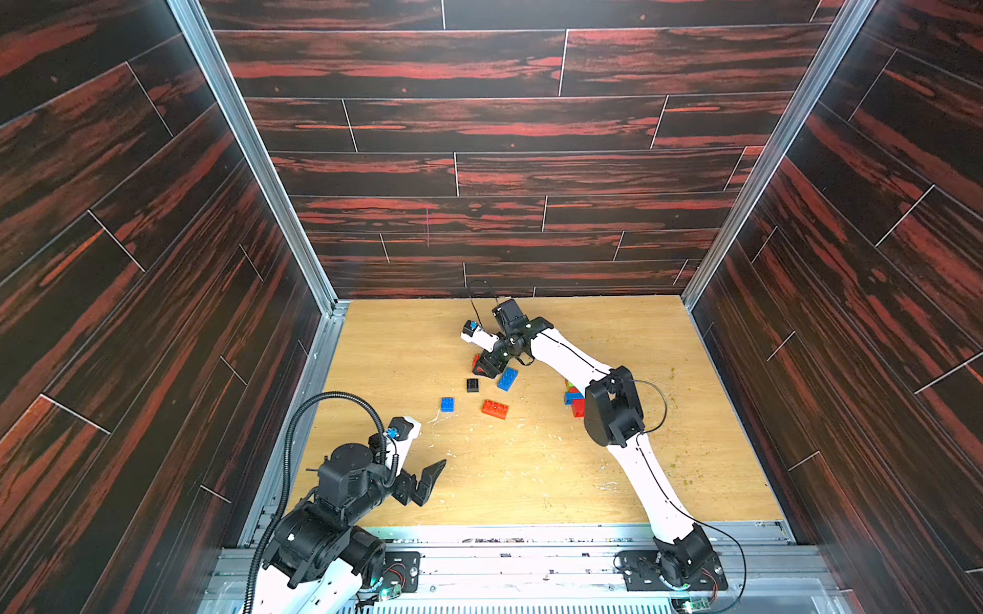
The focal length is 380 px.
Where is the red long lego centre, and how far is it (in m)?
(490, 408), 0.968 m
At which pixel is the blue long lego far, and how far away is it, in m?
(507, 380), 1.022 m
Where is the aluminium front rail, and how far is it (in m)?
(463, 569), 0.766 m
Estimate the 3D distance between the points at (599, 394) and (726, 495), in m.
0.480
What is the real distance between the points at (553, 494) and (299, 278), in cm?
91.7
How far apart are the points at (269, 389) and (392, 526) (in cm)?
46.3
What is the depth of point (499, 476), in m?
0.880
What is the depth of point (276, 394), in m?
0.981
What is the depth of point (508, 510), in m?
0.837
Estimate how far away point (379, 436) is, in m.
0.678
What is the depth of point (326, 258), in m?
1.122
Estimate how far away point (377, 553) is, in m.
0.665
